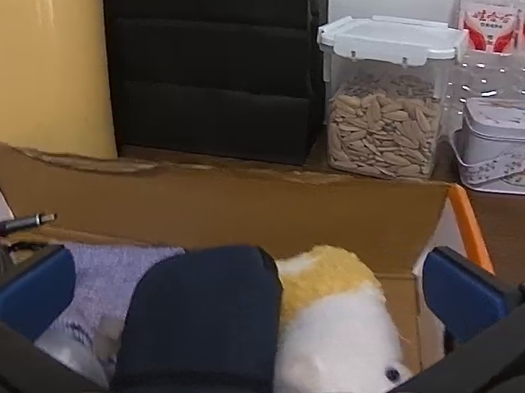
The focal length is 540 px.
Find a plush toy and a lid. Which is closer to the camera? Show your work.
Plush toy: pixel (340, 342), depth ≈ 19.0 cm
Lid: pixel (400, 41), depth ≈ 41.0 cm
Depths: 19.0 < 41.0
Closer: plush toy
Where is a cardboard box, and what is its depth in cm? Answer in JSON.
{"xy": [287, 213], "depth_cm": 32.2}
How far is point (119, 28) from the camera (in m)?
0.510
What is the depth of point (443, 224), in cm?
29.2
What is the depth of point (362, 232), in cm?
31.8
